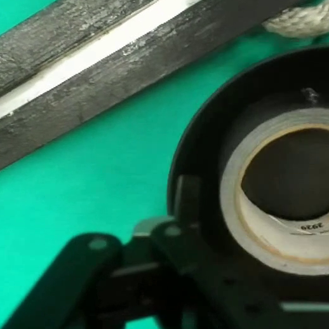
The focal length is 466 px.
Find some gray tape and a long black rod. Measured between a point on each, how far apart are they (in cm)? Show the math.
Gray tape: pixel (286, 240), depth ≈ 27.9 cm
Long black rod: pixel (1, 66), depth ≈ 27.0 cm
Difference across the image ≈ 19.7 cm
Depth difference = 27.9 − 27.0 = 0.9 cm
Straight-line distance = √(difference across the image² + depth difference²) = √(19.7² + 0.9²) = 19.7 cm
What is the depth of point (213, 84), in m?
0.282
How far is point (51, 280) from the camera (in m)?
0.101
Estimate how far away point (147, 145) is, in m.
0.293
